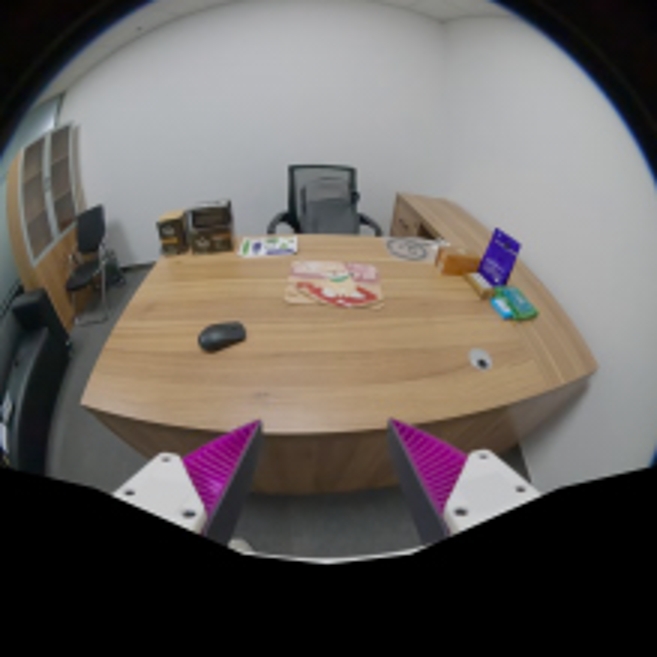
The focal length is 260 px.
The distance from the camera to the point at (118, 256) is 73.2 in.
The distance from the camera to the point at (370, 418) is 17.5 in.
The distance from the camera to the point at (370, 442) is 19.1 in.
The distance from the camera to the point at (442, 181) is 69.6 in.
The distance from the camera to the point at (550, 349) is 23.7 in.
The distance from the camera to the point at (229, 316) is 23.6 in.
